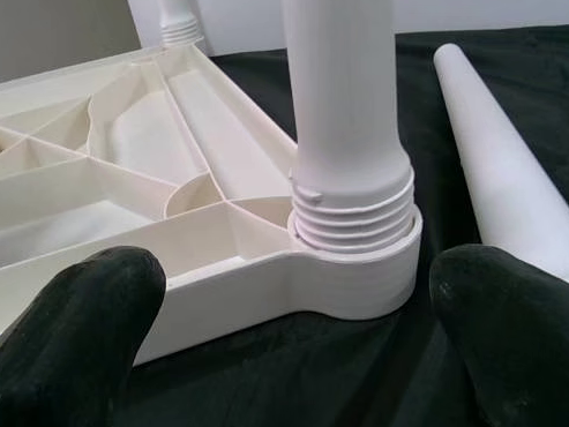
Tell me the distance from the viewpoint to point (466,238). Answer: 20.8 centimetres
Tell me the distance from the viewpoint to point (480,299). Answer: 8.5 centimetres
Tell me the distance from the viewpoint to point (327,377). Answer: 15.6 centimetres
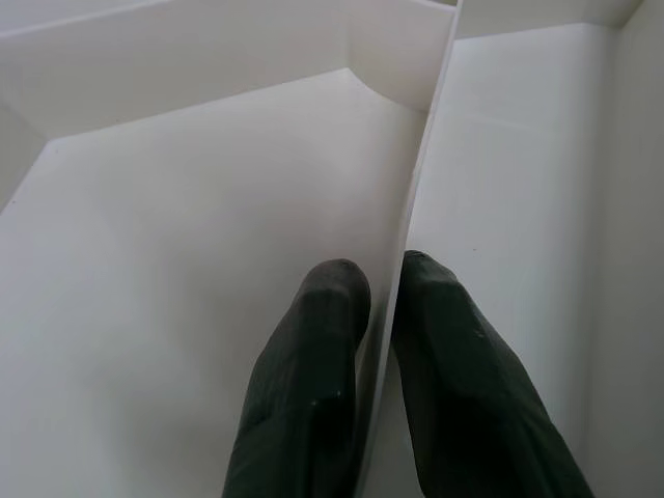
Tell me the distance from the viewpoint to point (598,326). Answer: 10.6 centimetres
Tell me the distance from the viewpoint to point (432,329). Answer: 6.7 centimetres
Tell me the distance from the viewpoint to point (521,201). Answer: 12.7 centimetres
